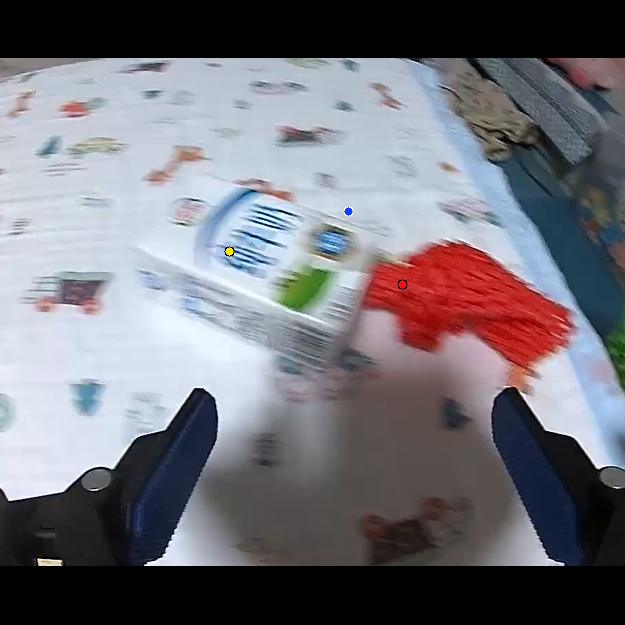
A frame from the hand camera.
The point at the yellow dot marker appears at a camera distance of 19.2 centimeters.
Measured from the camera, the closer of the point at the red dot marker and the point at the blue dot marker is the point at the red dot marker.
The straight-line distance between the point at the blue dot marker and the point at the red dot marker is 9.6 centimeters.
